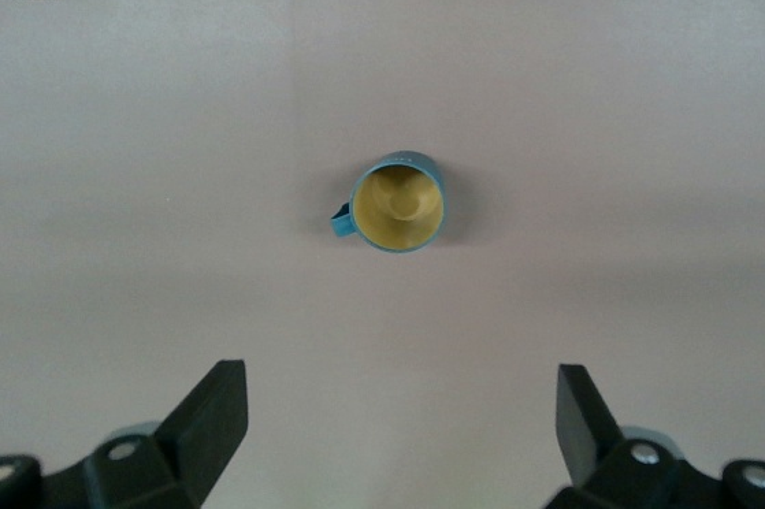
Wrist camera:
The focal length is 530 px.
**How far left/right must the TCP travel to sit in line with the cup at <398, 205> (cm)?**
3.0 cm left.

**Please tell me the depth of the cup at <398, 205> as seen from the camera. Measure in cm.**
55.6 cm.

